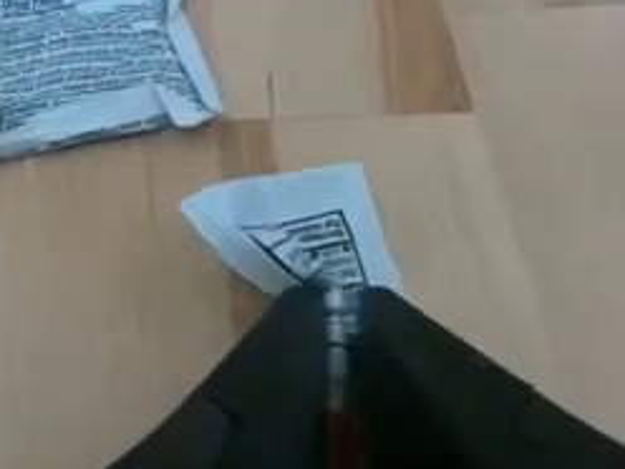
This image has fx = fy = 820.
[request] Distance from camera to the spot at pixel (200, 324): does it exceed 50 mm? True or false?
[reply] True.
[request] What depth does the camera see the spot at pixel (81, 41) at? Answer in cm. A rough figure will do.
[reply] 14 cm.
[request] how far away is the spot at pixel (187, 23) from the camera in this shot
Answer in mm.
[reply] 144 mm.
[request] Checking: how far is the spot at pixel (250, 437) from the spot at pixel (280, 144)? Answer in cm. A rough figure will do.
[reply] 7 cm.
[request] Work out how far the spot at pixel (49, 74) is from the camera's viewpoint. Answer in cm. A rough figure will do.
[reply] 13 cm.
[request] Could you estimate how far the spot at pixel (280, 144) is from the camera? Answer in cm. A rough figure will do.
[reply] 13 cm.
